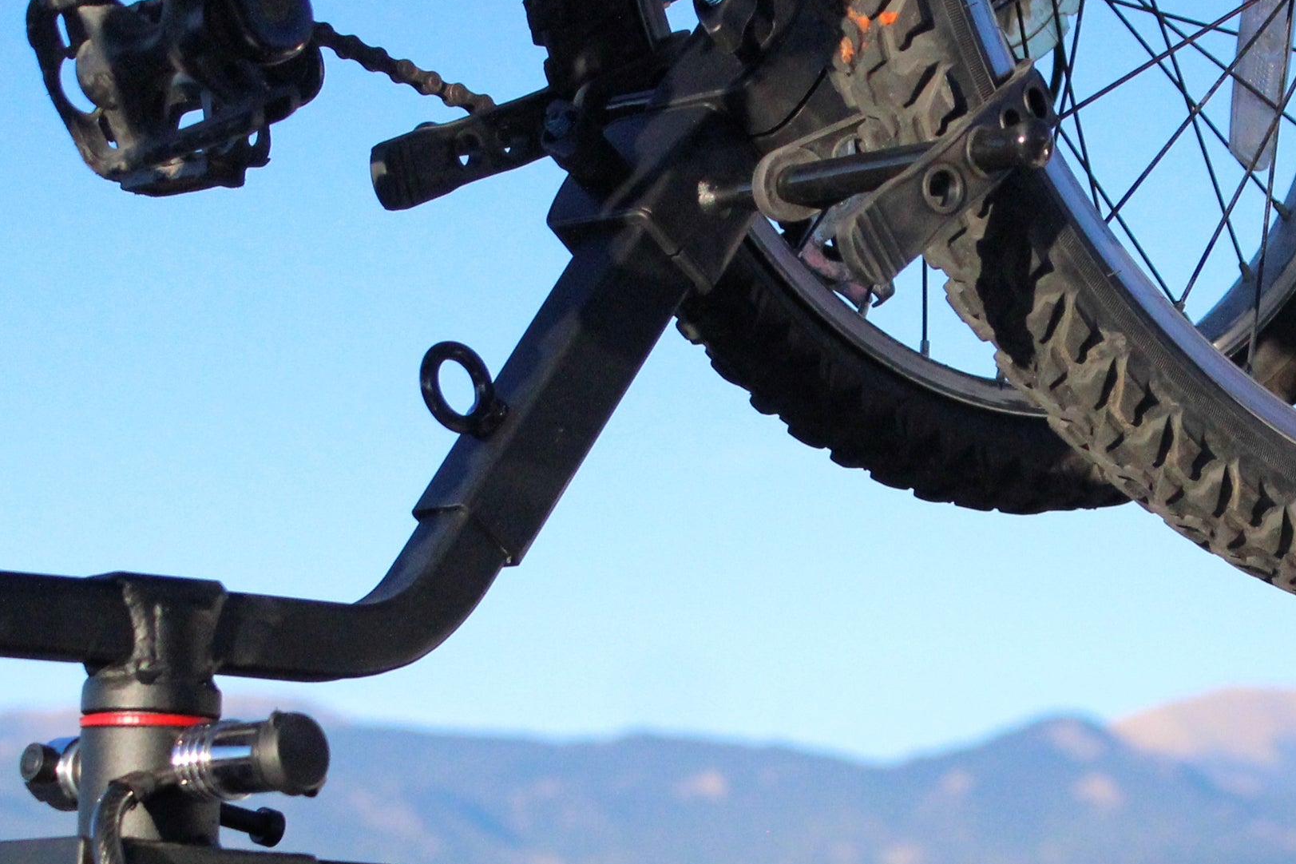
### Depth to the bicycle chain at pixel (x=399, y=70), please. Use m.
Approximately 1.561 m.

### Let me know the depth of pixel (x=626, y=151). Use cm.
About 150.7 cm from the camera.

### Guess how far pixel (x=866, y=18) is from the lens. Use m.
Estimated at 1.450 m.

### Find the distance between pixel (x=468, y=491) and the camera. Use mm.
I'd say 1414 mm.

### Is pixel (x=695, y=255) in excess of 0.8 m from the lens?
Yes.

